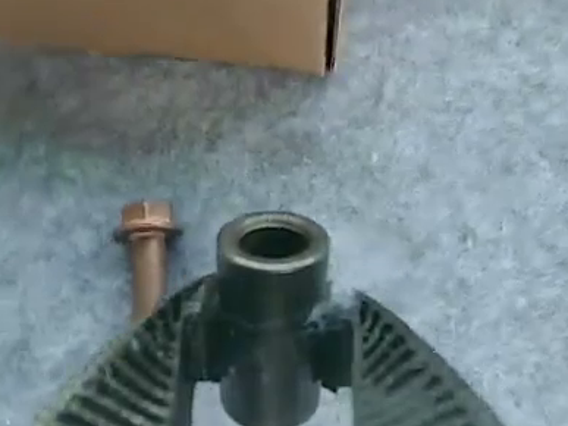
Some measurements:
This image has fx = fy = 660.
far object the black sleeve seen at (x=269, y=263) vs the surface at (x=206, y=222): surface at (x=206, y=222)
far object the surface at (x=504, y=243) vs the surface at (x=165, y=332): surface at (x=504, y=243)
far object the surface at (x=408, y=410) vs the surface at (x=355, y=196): surface at (x=355, y=196)
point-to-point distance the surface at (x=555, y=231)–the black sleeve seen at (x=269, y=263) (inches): 5.0
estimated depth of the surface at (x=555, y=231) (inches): 8.0
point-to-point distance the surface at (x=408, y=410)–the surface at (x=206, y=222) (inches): 4.9
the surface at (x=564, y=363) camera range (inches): 7.4
